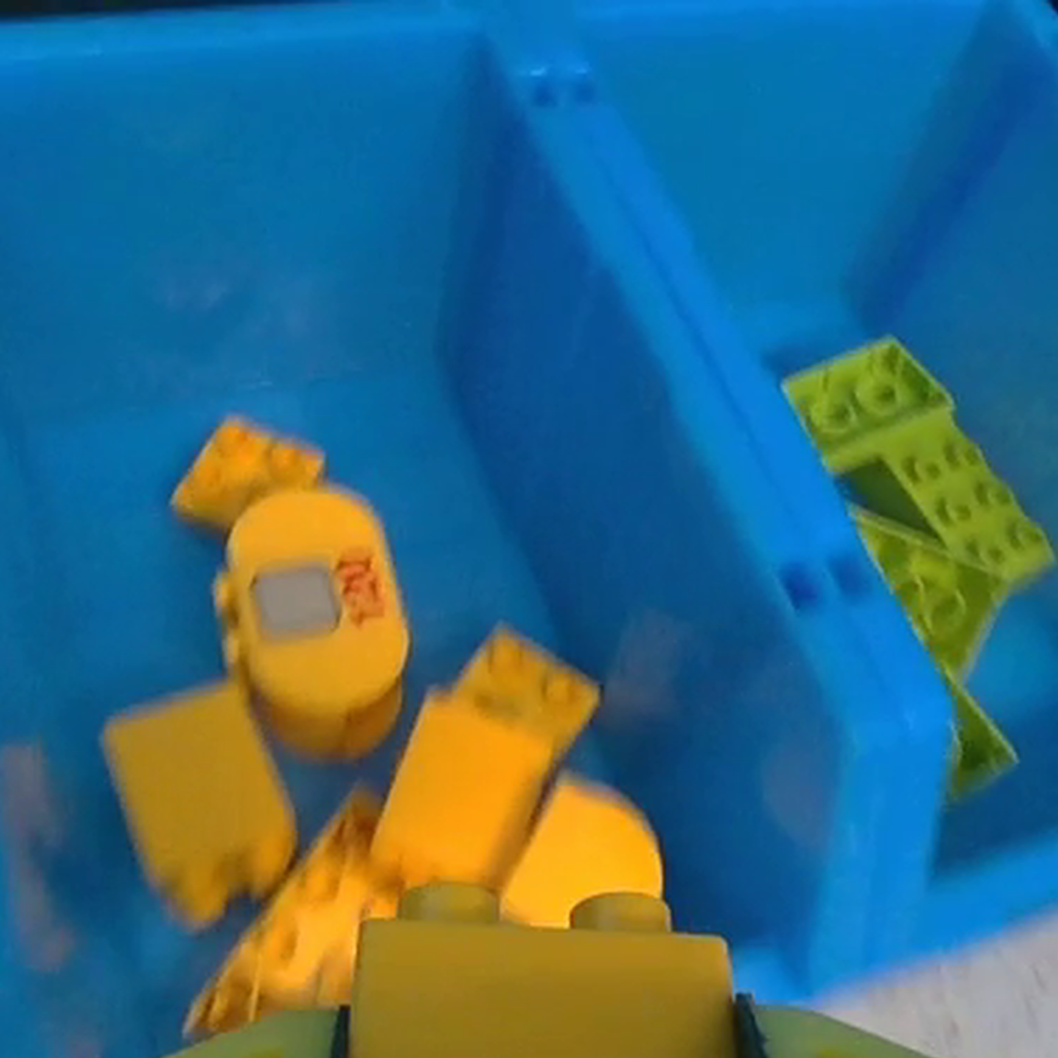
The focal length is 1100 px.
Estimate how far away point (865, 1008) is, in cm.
27.8
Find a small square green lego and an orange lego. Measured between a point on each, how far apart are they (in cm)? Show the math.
Small square green lego: at (952, 596), depth ~ 30.7 cm
Orange lego: at (245, 461), depth ~ 30.4 cm
Difference in the image plane ~ 20.2 cm
Depth difference = 30.7 - 30.4 = 0.3 cm
Straight-line distance = sqrt(difference in the image plane**2 + depth difference**2) = sqrt(20.2**2 + 0.3**2) = 20.2 cm
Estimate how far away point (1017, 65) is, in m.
0.302
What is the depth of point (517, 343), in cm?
28.3
